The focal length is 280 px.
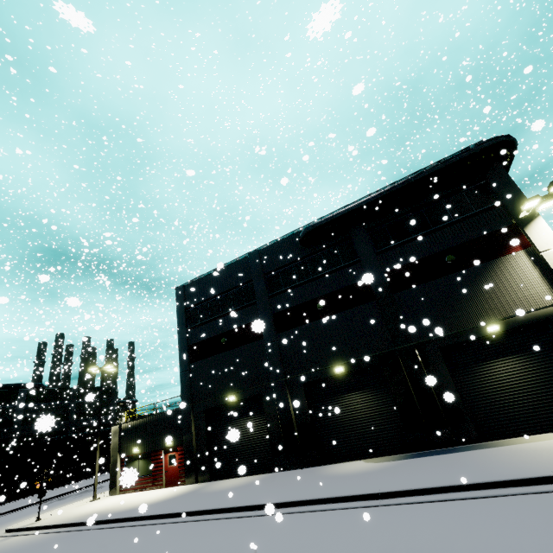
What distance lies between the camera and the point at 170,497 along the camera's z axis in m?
16.2

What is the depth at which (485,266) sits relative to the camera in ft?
48.3

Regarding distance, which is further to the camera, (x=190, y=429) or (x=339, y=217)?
(x=190, y=429)

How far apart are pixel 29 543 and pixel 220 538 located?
508 inches

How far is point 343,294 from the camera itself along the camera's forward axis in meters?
17.9

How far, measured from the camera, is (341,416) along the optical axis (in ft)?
52.7

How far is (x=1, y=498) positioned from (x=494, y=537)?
9682 mm

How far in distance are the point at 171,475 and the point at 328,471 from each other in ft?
41.7

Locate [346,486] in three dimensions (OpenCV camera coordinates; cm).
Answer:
(276, 826, 1085)

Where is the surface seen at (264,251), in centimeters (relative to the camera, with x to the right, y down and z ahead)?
(-92, -195, 2191)

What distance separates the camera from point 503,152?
8297mm

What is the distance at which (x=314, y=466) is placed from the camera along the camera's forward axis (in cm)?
1566

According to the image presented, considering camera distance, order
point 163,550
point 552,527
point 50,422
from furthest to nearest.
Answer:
point 163,550 > point 552,527 > point 50,422

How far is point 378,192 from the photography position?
1745 centimetres

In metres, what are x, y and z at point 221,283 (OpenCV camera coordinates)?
(-4.56, 0.61, 23.00)

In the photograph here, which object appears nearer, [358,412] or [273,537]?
[273,537]

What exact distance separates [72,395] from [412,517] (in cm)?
6266

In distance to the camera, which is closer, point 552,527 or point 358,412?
point 552,527

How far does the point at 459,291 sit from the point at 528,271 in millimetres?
3118

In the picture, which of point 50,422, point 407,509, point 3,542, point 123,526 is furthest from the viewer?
point 3,542

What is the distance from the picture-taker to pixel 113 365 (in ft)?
82.6

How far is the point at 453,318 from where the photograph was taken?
1470 centimetres

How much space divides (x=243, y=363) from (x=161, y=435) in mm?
8944
